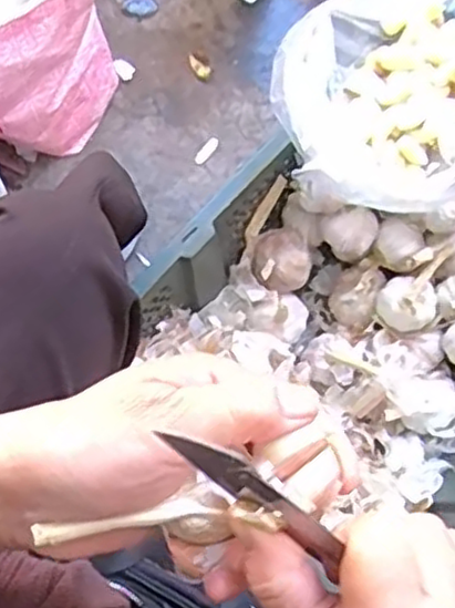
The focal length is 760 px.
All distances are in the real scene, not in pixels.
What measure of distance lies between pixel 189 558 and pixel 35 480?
65 millimetres

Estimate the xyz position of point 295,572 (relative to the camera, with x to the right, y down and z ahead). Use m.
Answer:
(0.022, 0.088, 0.242)

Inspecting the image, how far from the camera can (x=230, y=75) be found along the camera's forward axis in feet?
3.307

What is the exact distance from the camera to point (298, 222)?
74.6 cm

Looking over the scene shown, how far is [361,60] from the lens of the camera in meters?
0.682

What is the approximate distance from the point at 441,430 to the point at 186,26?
0.630 metres

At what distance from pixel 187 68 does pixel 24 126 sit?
244 mm

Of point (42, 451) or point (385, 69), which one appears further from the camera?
point (385, 69)

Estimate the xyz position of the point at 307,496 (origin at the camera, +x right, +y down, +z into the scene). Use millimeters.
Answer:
(28, 67, 261)

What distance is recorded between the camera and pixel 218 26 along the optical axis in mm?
1033

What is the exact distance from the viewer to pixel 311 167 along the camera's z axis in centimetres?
59.0

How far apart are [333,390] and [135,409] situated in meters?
0.504

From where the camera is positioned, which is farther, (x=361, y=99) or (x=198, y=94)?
(x=198, y=94)

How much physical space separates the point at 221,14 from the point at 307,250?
455mm

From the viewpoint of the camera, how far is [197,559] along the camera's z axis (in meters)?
0.267

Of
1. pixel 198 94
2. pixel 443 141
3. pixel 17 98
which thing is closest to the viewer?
pixel 443 141

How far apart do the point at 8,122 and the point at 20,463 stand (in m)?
0.686

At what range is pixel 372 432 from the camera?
2.355 feet

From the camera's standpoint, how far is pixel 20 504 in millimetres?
250

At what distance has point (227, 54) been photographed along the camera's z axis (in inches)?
40.21

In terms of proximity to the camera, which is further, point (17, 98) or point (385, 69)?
point (17, 98)

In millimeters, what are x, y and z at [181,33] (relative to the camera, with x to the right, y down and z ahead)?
(-63, -351, 1025)

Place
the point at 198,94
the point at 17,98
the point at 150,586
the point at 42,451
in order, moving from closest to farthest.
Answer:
the point at 42,451 → the point at 150,586 → the point at 17,98 → the point at 198,94
